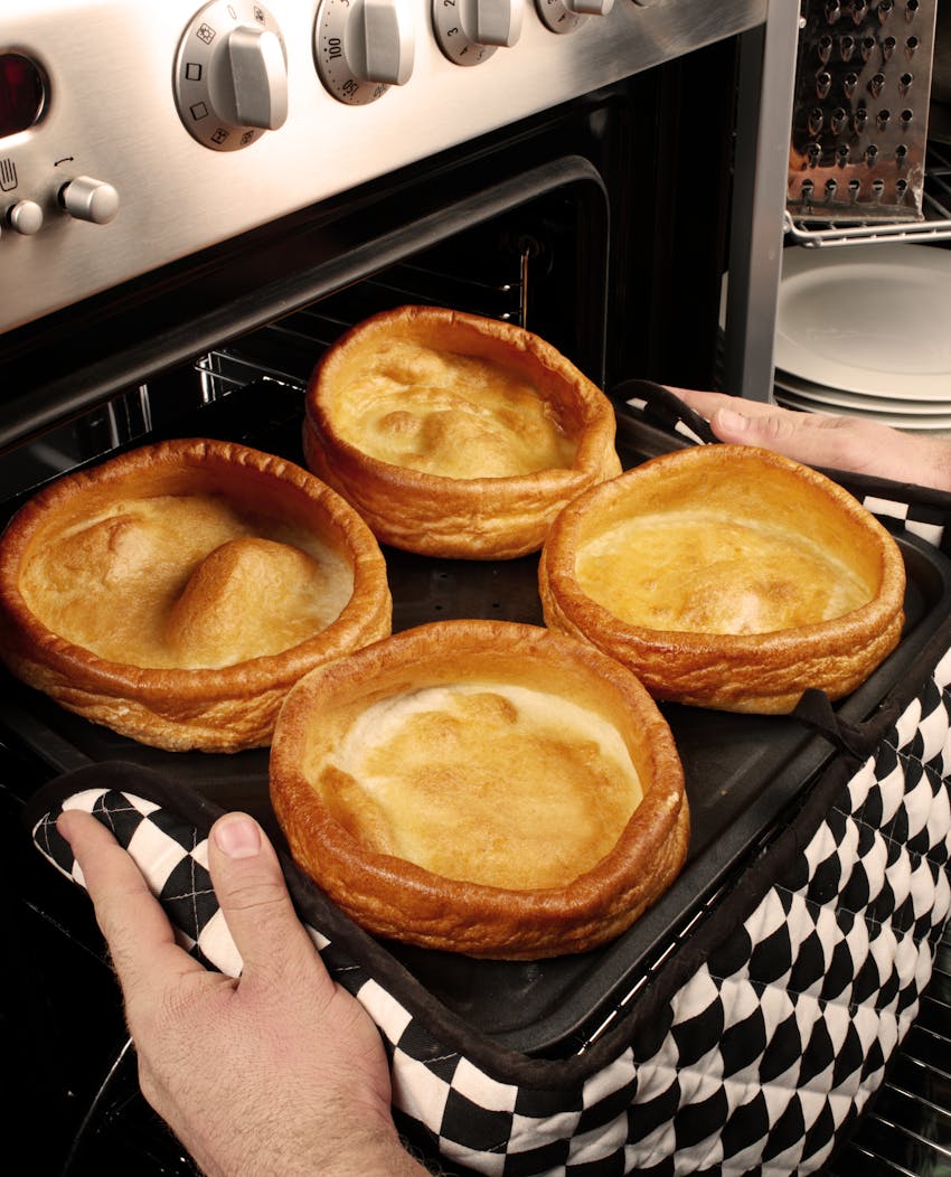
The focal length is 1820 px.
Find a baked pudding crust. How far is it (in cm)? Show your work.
Location: (461, 900)
Endpoints: (274, 747), (684, 846)
Size in the image = sqrt((684 - 274)^2 + (846 - 747)^2) = 422 px
True size: about 12.2 cm
Distance = focal length * true size / size in the image = 1820 * 12.2 / 422 = 52.6 cm
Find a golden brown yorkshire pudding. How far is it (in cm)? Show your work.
Location: (482, 790)
Endpoints: (271, 751), (687, 829)
Size in the image = sqrt((687 - 271)^2 + (829 - 751)^2) = 423 px
True size: about 12.8 cm
Distance = focal length * true size / size in the image = 1820 * 12.8 / 423 = 55.1 cm
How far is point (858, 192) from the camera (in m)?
0.780
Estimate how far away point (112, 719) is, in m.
0.575
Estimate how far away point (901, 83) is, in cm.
74.9
